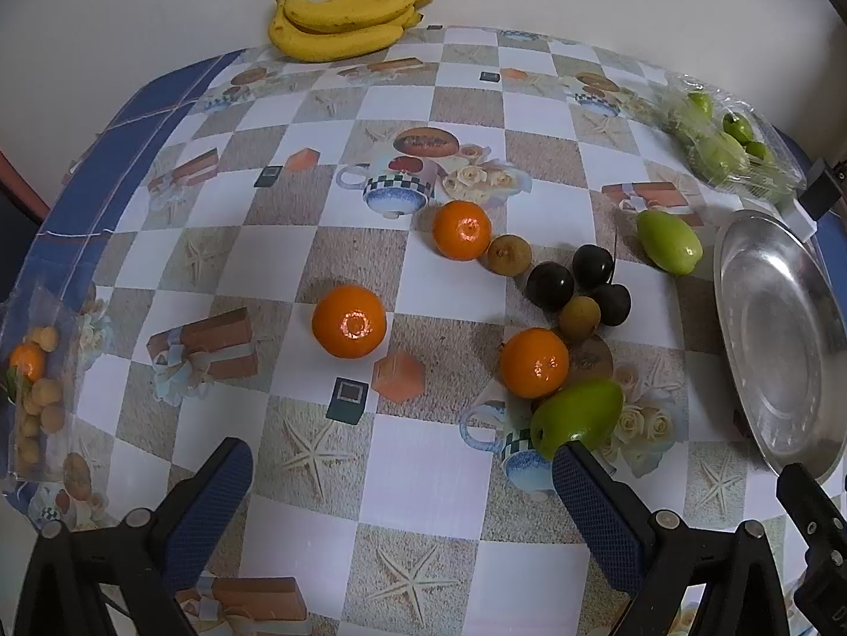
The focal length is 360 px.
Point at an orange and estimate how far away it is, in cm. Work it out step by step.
Location: (349, 322)
Edges: (322, 346), (378, 298)
Apparent size = sqrt((378 - 322)**2 + (346 - 298)**2) = 74 px
Real size ~ 4.0 cm
Depth = focal length * real size / apparent size = 360 * 4.0 / 74 = 19.5 cm
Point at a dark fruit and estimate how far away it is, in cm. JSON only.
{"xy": [548, 288], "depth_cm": 19.6}
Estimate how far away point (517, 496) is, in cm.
17.5
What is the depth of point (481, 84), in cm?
29.6
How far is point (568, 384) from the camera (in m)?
0.194
